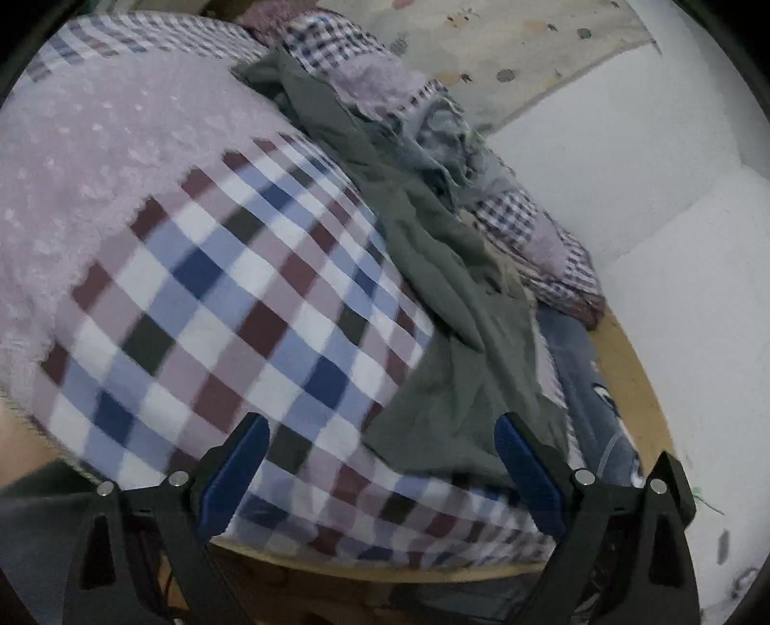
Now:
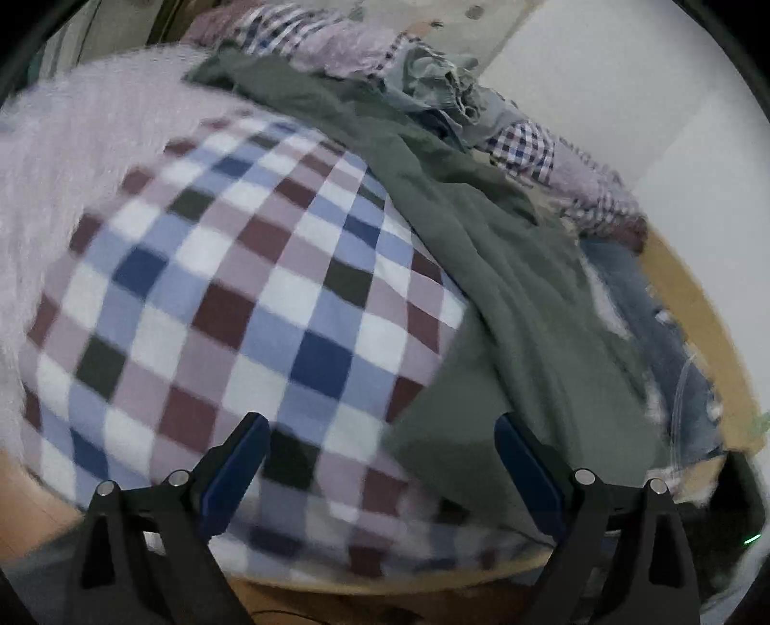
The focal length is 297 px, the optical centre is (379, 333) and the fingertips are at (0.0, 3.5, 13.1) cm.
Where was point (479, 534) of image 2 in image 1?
[412, 536]
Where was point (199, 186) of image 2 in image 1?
[248, 209]
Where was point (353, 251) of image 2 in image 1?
[357, 299]
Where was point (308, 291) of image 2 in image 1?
[325, 326]
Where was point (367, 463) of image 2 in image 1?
[344, 461]
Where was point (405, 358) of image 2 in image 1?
[380, 389]
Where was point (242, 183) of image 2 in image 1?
[284, 216]
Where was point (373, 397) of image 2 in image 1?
[356, 413]
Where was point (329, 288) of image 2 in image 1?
[339, 327]
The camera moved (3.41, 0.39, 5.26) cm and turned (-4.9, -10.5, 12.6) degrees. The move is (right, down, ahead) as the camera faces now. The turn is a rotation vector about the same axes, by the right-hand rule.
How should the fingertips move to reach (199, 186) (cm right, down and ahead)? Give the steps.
Same point in image 1: (248, 209)
Lens distortion: too large to triangulate
Depth ≈ 14.5 cm
Right of the camera ≈ -11.4 cm
Down from the camera ≈ -9.3 cm
Offset = (right, down, depth) - fingertips = (-11.4, -9.3, 14.5) - (0.0, 3.5, 13.1) = (-11.4, -12.8, 1.4) cm
If I closed now, would that point be between the fingertips? no
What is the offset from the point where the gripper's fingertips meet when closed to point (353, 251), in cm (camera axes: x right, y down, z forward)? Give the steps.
Same point in image 1: (357, 299)
Lens distortion: small
With the camera's turn undone = (357, 299) rotated by (4.9, 10.5, -12.6) degrees = (401, 273)
Shift in x = 401 - 353 = 48 px
Pixels from centre = 401 - 379 = 22 px
Depth = (focal length · move right - pixels from centre · move ahead) / shift = (297 · 3.41 - 22 · 5.26) / 48 = (1012.77 - 115.72) / 48 = 897.05 / 48 = 18.7 cm
Right of the camera ≈ -1.7 cm
Down from the camera ≈ -5.3 cm
Offset = (right, down, depth) - fingertips = (-1.7, -5.3, 18.7) - (0.0, 3.5, 13.1) = (-1.7, -8.8, 5.6) cm
If I closed now, would that point be between the fingertips? no
